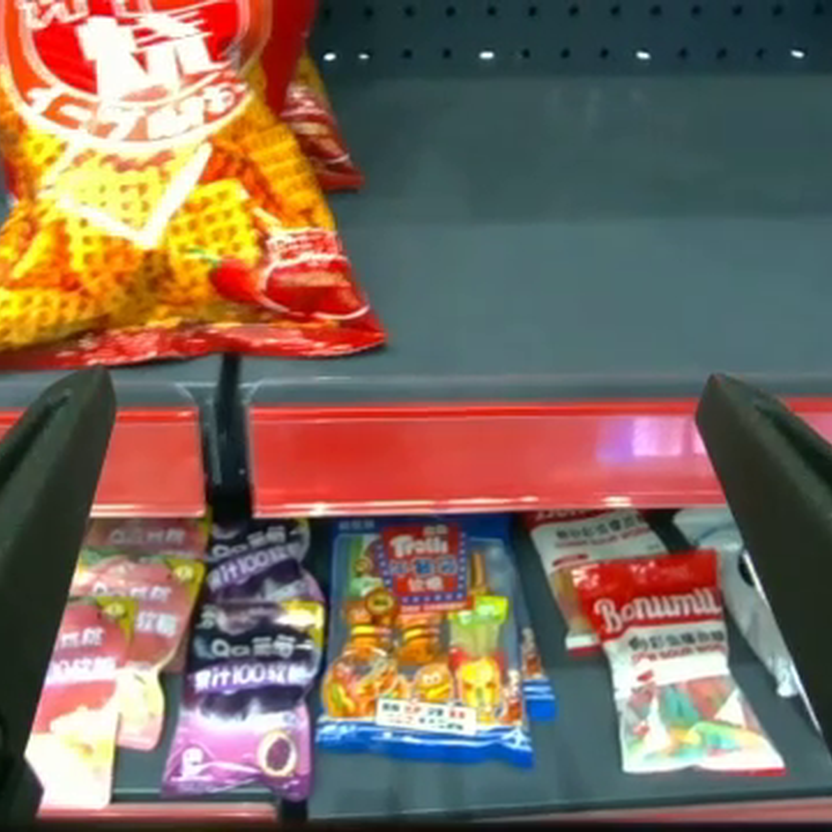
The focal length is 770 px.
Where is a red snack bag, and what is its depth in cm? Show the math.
Position in the image: (645, 597)
Opposite edges: (647, 558), (703, 768)
Apparent span = sqrt((703 - 647)**2 + (768 - 558)**2) = 217 px
True span ~ 14.0 cm
Depth = focal length * true span / apparent span = 770 * 14.0 / 217 = 49.7 cm
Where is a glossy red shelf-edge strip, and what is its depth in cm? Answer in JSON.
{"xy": [384, 458], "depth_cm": 22.5}
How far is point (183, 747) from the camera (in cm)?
48.2
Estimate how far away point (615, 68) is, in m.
0.398
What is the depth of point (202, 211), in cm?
20.9
